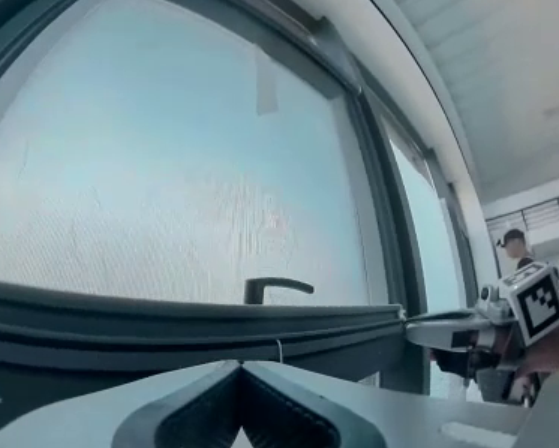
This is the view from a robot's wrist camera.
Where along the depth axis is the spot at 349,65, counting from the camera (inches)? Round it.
33
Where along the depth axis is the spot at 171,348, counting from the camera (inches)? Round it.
6
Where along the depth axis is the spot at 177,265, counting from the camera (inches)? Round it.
10
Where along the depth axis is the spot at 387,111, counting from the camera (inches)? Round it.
64
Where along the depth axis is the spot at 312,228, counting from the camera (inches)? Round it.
19
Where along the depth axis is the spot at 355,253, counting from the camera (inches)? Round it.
22
